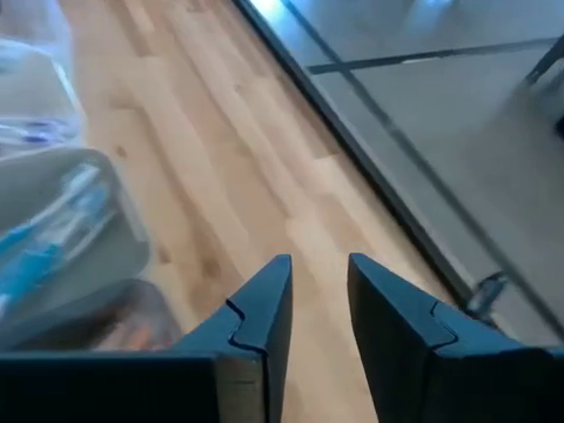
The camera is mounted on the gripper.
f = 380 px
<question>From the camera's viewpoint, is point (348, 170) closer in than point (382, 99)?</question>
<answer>yes</answer>
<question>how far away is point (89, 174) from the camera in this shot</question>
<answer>about 13.2 inches</answer>
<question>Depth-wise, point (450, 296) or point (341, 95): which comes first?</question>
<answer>point (450, 296)</answer>
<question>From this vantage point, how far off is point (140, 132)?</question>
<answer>about 18.5 inches</answer>
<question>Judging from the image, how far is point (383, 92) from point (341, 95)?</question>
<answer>about 11.3 inches</answer>
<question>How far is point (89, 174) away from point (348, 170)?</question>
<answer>about 12.4 inches</answer>
